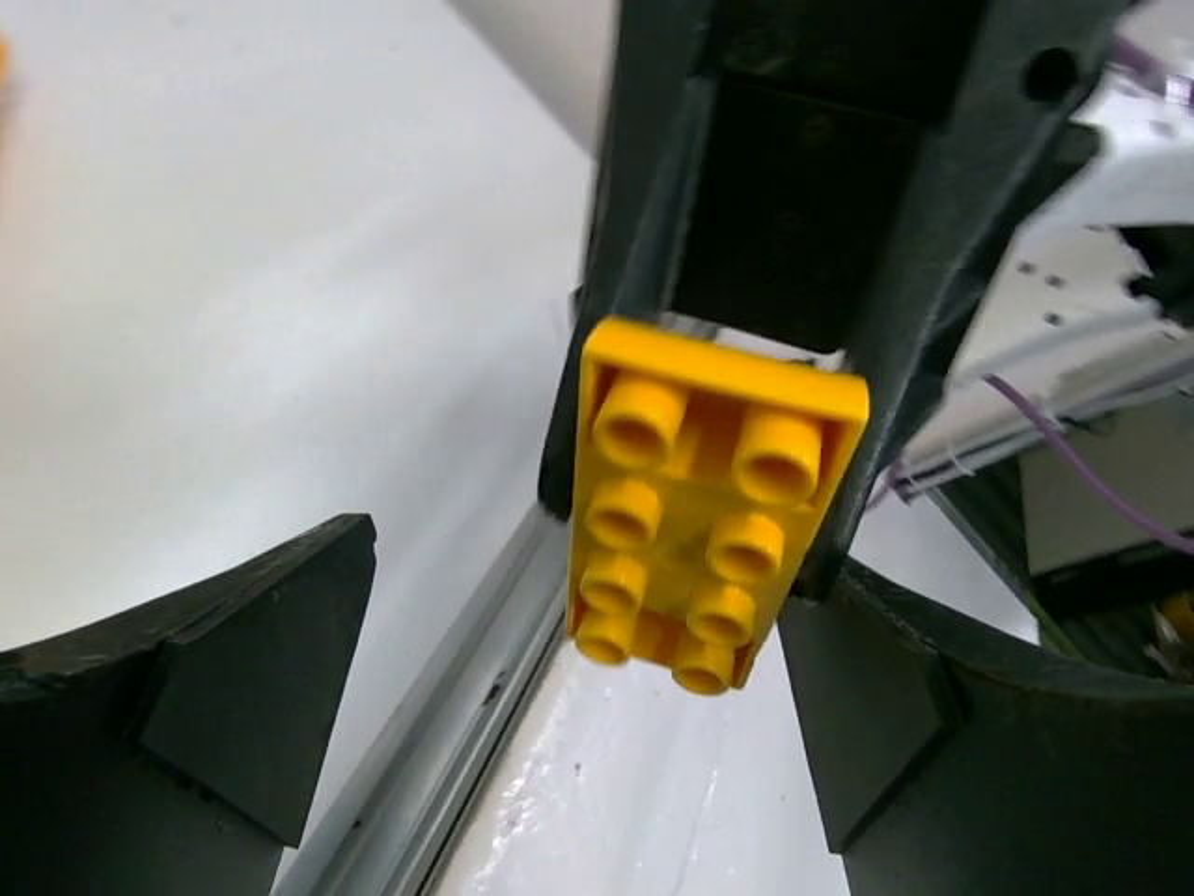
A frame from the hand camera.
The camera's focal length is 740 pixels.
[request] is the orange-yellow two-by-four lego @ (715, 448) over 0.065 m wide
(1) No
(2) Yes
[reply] (1)
